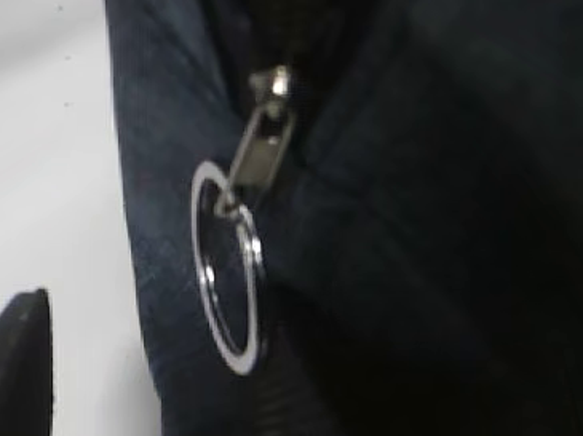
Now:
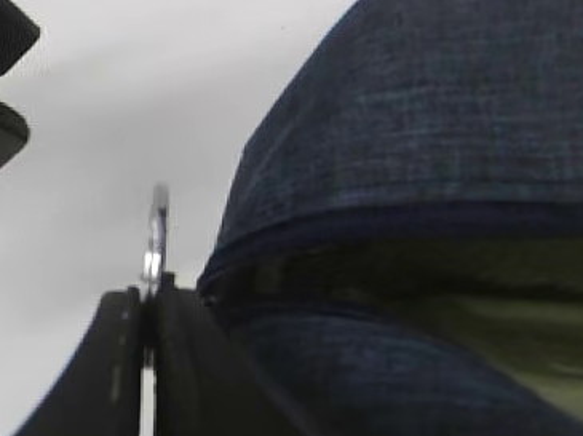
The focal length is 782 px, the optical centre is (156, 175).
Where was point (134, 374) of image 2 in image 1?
on the gripper
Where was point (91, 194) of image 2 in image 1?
out of view
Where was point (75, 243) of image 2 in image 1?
out of view
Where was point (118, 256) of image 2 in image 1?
out of view
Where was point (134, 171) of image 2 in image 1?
out of view
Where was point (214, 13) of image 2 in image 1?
out of view
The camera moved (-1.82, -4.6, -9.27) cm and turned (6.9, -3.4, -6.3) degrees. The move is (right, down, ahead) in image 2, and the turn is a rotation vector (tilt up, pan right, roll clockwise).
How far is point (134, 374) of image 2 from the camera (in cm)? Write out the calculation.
Match in image 1: it moves with the camera, so can't triangulate
Depth ≈ 9.2 cm
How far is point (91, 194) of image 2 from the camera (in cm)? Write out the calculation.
Match in image 1: out of view, so can't triangulate
Depth ≈ 34.6 cm
